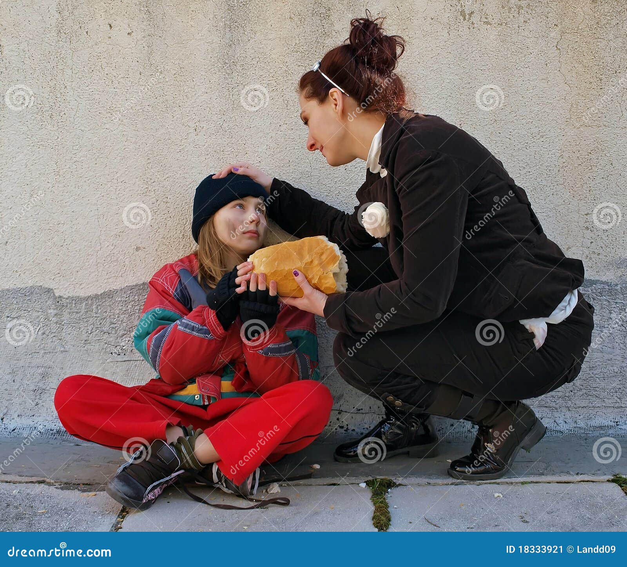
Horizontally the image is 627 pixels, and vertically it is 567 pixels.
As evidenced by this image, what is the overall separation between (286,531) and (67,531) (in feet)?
2.19

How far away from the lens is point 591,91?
8.64ft

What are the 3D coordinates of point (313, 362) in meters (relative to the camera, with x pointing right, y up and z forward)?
(0.00, -0.32, 2.48)

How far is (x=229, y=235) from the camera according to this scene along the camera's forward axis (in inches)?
95.5

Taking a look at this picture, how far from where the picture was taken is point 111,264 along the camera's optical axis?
8.93 feet

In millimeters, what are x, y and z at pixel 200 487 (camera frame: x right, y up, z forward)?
(-398, -718, 2162)

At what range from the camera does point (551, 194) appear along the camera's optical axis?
267 cm

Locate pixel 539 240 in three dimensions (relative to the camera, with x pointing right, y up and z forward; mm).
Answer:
(758, 144, 2061)

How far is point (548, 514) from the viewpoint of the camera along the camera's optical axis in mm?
1877

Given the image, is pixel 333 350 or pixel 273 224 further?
pixel 273 224

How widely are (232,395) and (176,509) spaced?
1.65 ft

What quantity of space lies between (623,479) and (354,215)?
1337 mm

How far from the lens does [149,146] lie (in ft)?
8.82

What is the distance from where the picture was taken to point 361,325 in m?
2.05

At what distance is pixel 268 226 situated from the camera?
8.91 ft

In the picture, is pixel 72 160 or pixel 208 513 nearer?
pixel 208 513

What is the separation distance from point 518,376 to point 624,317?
93cm

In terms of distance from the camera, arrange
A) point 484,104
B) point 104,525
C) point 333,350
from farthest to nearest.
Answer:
point 484,104
point 333,350
point 104,525

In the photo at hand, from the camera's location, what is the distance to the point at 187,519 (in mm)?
1910

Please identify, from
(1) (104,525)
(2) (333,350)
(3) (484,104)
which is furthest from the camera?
(3) (484,104)

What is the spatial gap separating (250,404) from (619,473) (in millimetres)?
1334

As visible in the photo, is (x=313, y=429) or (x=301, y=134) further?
(x=301, y=134)

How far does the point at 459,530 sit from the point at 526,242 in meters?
0.92
